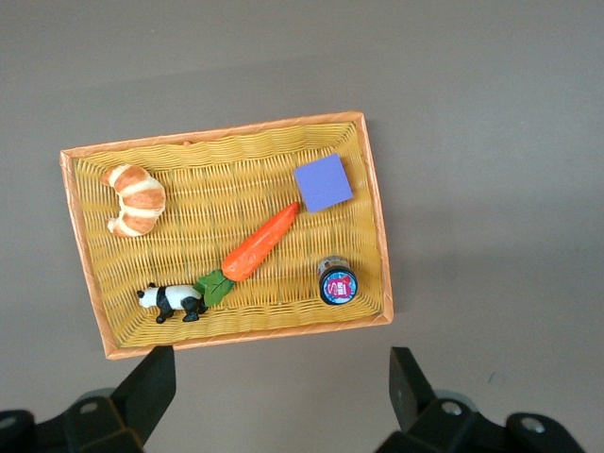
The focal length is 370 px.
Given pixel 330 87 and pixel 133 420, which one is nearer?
pixel 133 420

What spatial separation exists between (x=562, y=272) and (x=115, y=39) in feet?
2.408

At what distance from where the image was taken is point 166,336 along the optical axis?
19.87 inches

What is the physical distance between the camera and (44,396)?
0.548 meters

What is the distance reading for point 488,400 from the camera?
0.562m

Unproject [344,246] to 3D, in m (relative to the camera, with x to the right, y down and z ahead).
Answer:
(0.058, 0.024, 0.532)

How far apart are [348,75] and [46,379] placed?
0.634 m

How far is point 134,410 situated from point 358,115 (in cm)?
41.7

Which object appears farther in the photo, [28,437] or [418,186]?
[418,186]

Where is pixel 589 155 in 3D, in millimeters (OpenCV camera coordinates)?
(418, -111, 533)

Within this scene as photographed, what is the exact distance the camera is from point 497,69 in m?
0.519

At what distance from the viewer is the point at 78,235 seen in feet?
1.540

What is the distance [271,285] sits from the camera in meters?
0.540

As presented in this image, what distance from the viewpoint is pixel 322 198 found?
1.539 feet

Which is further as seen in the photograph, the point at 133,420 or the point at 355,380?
the point at 355,380

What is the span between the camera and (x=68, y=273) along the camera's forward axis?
1.752 ft

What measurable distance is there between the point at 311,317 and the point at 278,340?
0.253 ft
